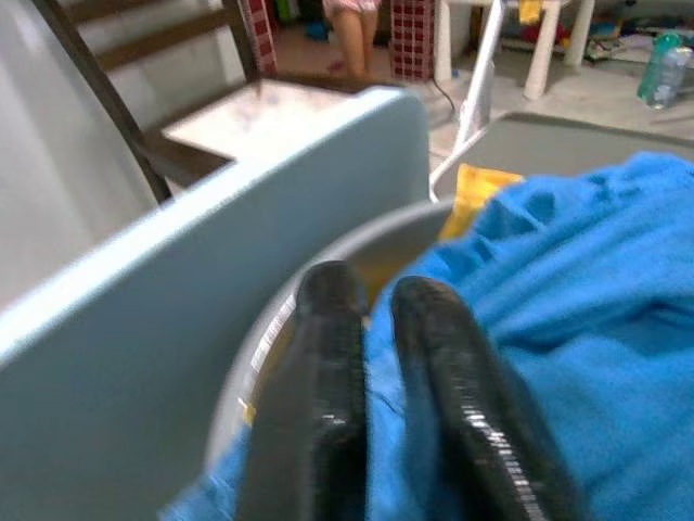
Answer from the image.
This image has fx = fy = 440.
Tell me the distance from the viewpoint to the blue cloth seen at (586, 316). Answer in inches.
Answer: 5.3 inches
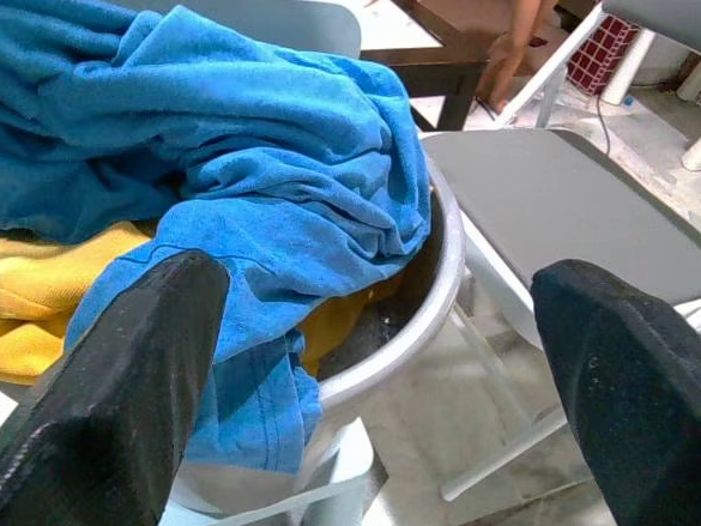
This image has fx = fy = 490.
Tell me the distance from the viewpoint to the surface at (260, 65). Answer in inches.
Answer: 10.1 inches
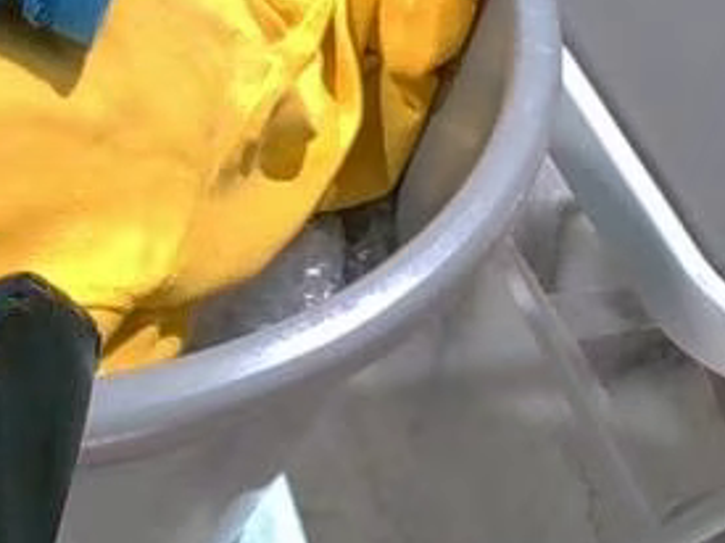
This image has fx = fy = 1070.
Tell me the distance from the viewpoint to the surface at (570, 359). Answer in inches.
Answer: 39.5 inches
